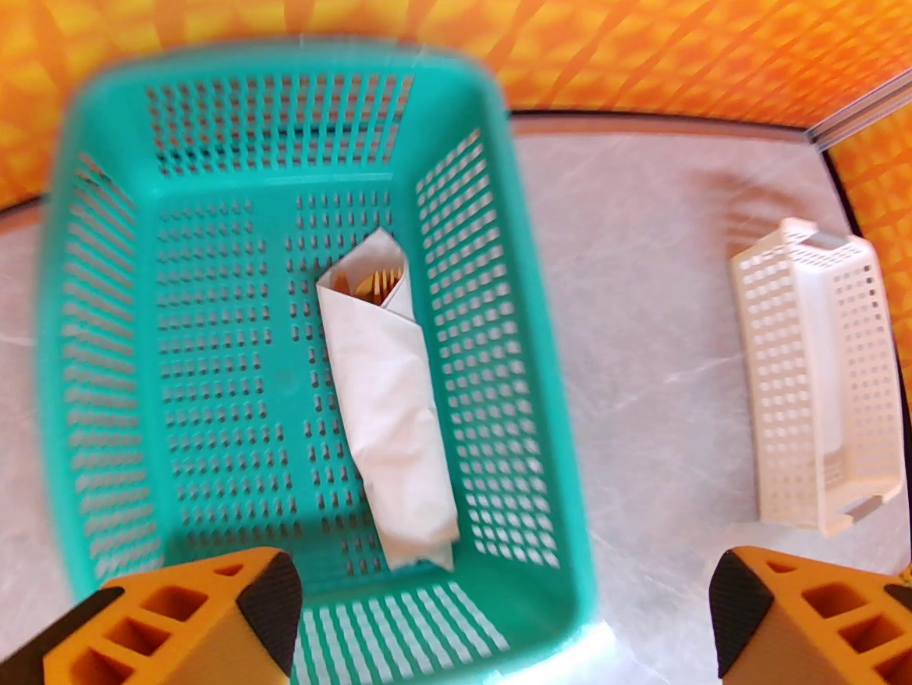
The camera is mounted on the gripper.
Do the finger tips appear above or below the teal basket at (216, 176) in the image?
The finger tips appear below the teal basket at (216, 176) in the image.
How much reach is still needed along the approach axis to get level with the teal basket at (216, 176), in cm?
Something like 26.3 cm.
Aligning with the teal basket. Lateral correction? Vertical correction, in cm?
Correction is 16.8 cm left and 2.4 cm up.
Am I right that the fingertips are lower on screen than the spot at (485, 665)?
No.
